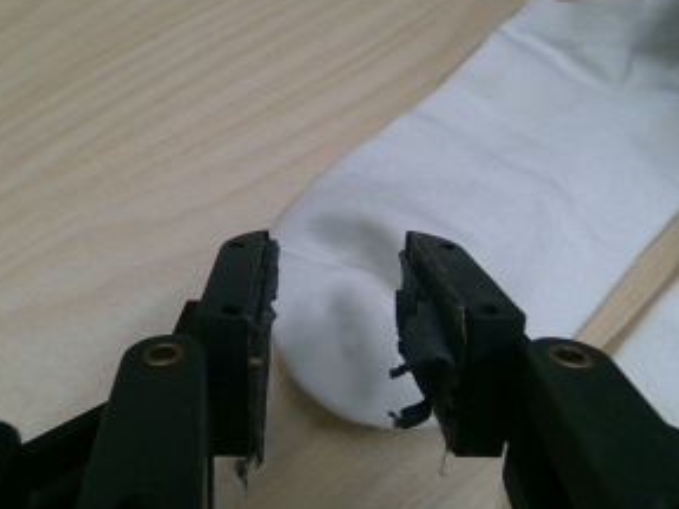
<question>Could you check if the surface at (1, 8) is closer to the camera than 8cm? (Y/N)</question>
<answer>N</answer>
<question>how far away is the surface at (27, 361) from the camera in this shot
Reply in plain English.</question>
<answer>In camera coordinates, the surface at (27, 361) has a depth of 11.5cm.</answer>
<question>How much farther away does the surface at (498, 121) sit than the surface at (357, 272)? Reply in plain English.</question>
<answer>The additional distance from the camera to the surface at (498, 121), beyond the surface at (357, 272), is 6.0cm.</answer>
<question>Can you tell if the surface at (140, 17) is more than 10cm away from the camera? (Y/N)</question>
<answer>Y</answer>
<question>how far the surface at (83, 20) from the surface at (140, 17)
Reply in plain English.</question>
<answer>The surface at (140, 17) lies at a distance from the surface at (83, 20) of about 1.9cm.</answer>
